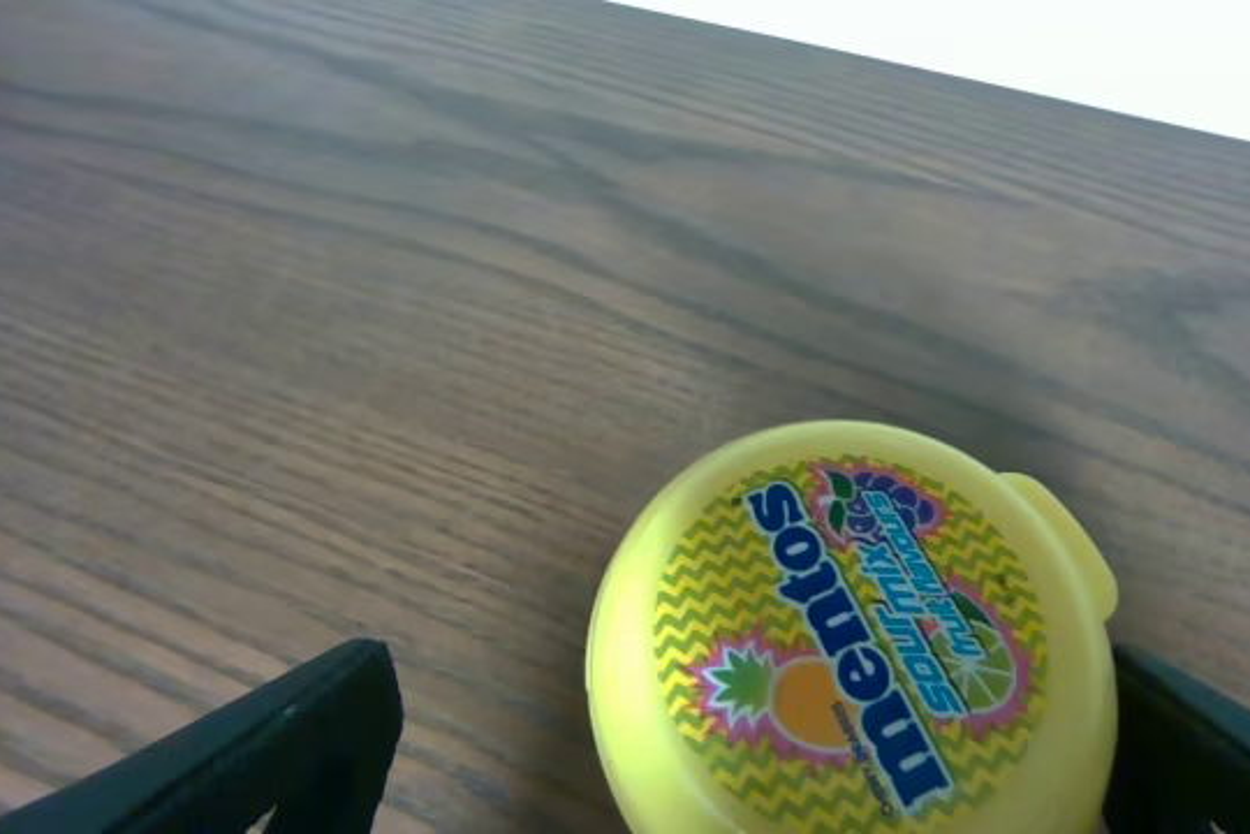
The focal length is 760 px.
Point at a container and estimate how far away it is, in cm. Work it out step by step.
Location: (853, 659)
Edge pixels: (591, 627), (1103, 627)
Span in pixels = 1103 - 591 = 512 px
Actual span ≈ 5.5 cm
Depth = focal length · actual span / span in pixels = 760 · 5.5 / 512 = 8.2 cm
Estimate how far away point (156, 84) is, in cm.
28.1
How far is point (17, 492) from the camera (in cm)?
18.4
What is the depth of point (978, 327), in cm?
21.9
